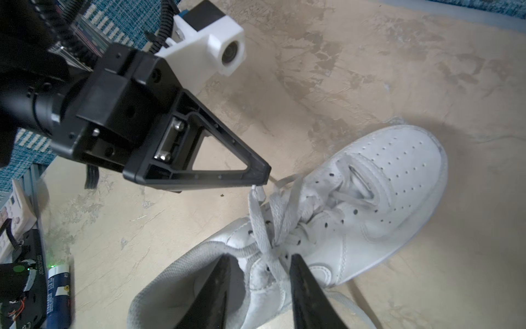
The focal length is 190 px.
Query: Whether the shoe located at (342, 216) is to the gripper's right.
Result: Yes
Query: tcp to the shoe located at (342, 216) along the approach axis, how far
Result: 1.9 inches in the pointing direction.
